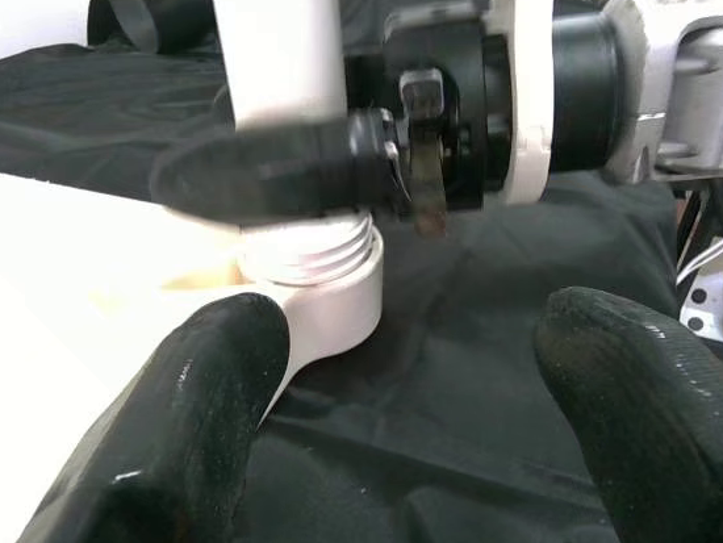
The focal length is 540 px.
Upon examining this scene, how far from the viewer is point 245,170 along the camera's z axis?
14.5cm

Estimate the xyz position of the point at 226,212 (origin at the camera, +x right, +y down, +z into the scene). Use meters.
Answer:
(-0.039, -0.017, 0.157)

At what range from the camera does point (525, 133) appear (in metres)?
0.14

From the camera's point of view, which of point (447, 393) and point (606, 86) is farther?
point (447, 393)

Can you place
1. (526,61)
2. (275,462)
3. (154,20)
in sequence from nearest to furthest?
(526,61) → (275,462) → (154,20)

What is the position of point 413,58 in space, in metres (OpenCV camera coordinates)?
(0.014, -0.055, 0.140)

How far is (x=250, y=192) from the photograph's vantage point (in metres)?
0.15

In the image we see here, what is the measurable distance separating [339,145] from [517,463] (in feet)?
0.38

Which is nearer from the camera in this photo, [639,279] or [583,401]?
[583,401]

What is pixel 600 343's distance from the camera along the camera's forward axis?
0.254ft

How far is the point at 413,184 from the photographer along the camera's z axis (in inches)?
5.84

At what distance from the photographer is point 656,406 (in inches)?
2.52

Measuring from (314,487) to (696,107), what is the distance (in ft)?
0.51

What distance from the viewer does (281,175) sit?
144 mm

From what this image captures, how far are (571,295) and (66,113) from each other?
0.44 m

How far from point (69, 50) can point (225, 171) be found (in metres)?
0.53

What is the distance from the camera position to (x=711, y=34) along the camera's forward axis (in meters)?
0.13

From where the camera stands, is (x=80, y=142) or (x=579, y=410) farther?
(x=80, y=142)

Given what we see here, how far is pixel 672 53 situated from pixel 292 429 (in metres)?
0.16

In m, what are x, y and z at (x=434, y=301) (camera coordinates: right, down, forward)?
(0.032, 0.014, 0.237)

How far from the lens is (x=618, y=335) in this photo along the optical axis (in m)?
0.07

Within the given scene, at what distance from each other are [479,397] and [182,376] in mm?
147

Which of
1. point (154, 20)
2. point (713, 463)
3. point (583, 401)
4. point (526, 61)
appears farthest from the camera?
point (154, 20)
